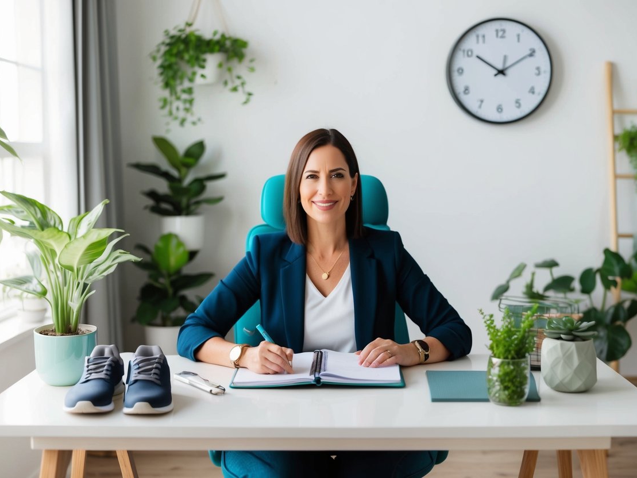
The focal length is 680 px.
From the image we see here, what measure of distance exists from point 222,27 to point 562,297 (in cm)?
219

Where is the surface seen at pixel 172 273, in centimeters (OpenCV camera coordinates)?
(-70, 17, 323)

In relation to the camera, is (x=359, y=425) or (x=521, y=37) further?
(x=521, y=37)

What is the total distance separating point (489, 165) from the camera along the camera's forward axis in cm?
344

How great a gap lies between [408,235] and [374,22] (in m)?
1.08

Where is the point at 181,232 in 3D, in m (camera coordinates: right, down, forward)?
(-0.66, -0.03, 3.27)

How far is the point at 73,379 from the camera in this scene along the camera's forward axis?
58.2 inches

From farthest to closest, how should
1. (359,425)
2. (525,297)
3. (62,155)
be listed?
(525,297) > (62,155) > (359,425)

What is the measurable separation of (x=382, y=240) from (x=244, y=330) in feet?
1.57

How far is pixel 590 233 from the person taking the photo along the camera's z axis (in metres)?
3.48

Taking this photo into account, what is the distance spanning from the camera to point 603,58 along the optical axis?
3403 mm

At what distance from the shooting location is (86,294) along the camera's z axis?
4.99 feet

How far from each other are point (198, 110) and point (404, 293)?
6.23 ft

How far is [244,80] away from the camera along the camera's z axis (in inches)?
134

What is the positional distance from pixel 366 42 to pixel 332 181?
175 cm

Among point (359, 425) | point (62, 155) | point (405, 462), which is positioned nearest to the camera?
point (359, 425)

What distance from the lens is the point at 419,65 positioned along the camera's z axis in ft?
11.1

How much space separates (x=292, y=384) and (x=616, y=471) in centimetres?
192

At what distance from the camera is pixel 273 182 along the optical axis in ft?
6.95

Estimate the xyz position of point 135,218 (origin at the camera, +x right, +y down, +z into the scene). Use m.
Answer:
(-0.94, -0.11, 3.50)

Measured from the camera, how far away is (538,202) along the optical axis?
3.47 meters

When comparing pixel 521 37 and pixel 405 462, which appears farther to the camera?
pixel 521 37

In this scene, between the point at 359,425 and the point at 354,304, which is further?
the point at 354,304
